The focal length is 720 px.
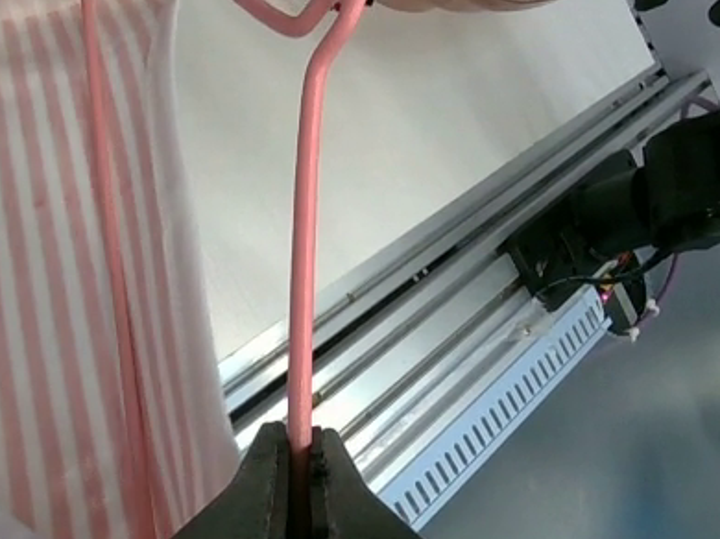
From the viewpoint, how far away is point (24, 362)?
0.219 m

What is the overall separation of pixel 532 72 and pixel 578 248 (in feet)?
0.536

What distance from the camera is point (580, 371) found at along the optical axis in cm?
59.5

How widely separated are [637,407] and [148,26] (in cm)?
52.5

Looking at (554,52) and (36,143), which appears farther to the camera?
(554,52)

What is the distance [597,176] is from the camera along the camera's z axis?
25.89 inches

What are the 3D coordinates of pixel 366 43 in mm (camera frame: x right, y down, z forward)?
(4, -163, 538)

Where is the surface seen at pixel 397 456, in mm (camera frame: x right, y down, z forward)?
(25, 124, 470)

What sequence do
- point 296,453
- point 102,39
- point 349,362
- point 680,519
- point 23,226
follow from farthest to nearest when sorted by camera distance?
point 680,519 → point 349,362 → point 102,39 → point 23,226 → point 296,453

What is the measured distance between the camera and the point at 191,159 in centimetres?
43.2

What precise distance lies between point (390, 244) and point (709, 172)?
222 mm

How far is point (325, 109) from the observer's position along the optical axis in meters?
0.502

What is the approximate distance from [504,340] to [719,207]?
170 millimetres

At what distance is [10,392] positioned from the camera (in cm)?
21.6

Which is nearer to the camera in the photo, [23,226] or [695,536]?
[23,226]

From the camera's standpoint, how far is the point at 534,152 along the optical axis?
2.049 feet

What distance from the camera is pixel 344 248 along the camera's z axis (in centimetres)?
48.4

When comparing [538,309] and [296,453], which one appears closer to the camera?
[296,453]

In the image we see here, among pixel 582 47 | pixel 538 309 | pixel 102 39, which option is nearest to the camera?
pixel 102 39

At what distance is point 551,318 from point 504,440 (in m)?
0.113

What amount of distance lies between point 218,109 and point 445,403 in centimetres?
24.8

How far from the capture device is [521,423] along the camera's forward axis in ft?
1.778

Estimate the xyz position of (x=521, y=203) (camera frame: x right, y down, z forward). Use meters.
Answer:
(0.130, -0.052, 0.600)
